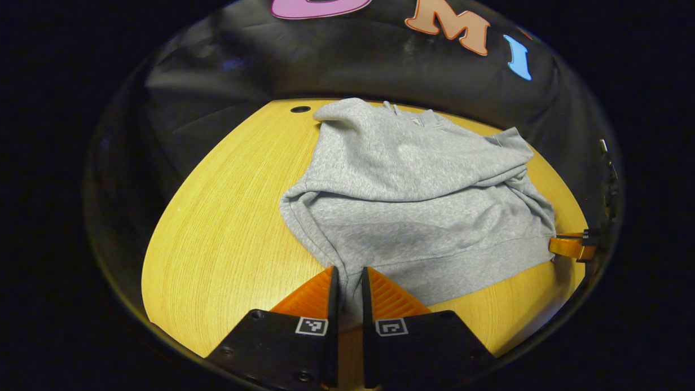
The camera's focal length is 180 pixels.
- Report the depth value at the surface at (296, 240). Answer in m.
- 0.167 meters
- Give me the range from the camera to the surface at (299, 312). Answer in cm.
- 7.7 centimeters
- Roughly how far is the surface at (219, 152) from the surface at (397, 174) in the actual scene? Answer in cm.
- 32.2 centimeters
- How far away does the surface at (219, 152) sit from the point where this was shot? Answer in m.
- 0.276 meters
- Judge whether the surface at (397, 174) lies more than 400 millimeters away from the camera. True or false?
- false
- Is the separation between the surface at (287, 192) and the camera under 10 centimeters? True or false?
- false
